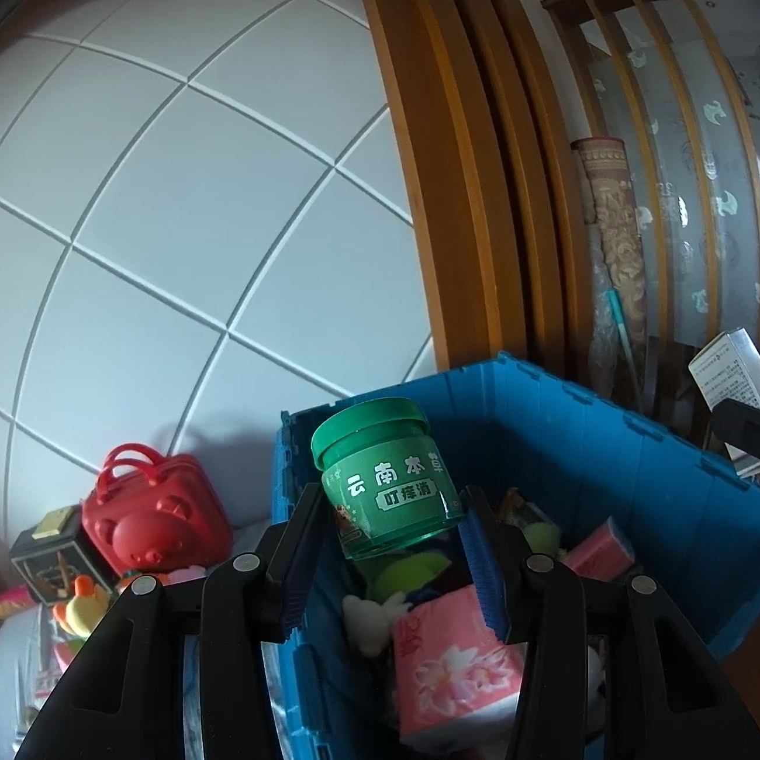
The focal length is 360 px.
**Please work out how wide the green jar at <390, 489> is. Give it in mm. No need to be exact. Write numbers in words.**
thirty-six millimetres

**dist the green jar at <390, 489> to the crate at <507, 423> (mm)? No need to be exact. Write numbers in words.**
five hundred sixty-four millimetres

